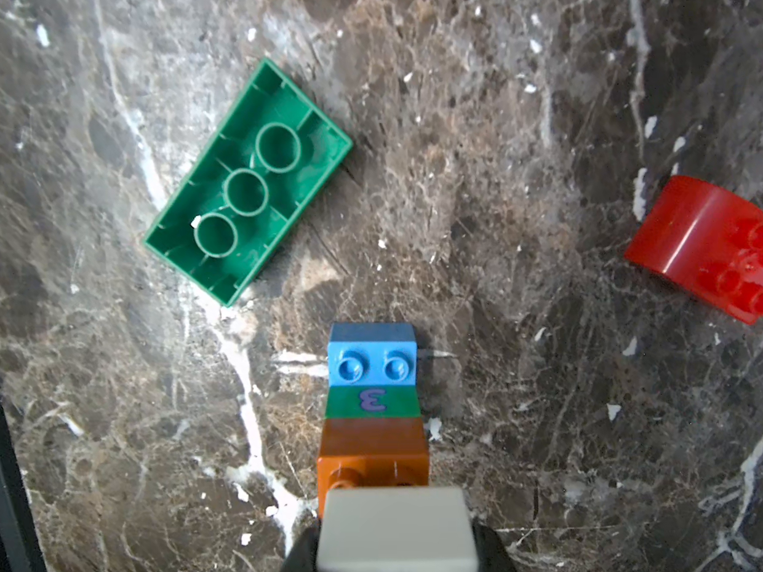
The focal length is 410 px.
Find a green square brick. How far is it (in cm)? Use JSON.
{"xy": [277, 149], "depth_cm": 12.7}
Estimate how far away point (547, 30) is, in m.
0.136
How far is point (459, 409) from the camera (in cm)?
17.8
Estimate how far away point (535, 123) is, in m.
0.145
